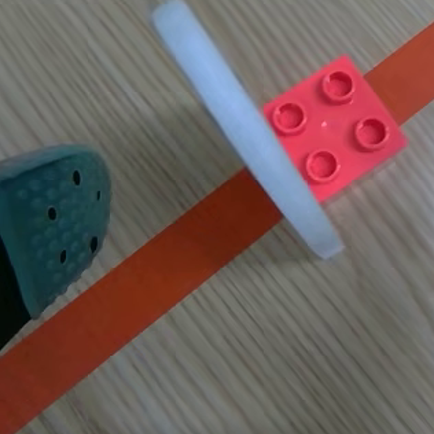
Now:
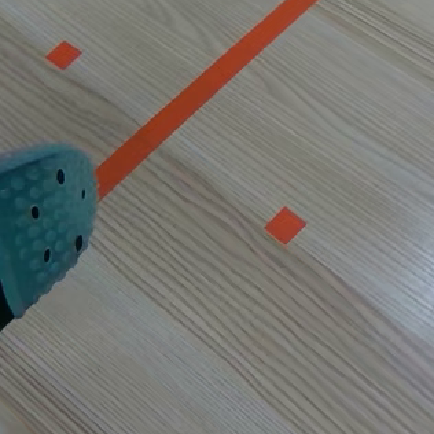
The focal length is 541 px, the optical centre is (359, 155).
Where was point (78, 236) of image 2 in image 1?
on the gripper
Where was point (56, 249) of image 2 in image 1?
on the gripper
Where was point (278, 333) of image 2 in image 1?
out of view
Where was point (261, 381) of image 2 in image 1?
out of view
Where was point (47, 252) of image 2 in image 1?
on the gripper
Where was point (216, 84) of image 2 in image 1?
[232, 236]
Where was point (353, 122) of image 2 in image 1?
out of view
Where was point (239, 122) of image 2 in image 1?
[269, 361]
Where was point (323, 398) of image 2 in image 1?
out of view
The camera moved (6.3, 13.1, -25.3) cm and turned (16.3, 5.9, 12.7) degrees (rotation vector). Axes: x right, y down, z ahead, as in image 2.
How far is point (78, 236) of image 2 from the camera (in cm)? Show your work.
Match in image 1: it moves with the camera, so can't triangulate
Depth by eye ~ 10.6 cm
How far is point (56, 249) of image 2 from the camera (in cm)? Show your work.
Match in image 1: it moves with the camera, so can't triangulate
Depth by eye ~ 9.9 cm
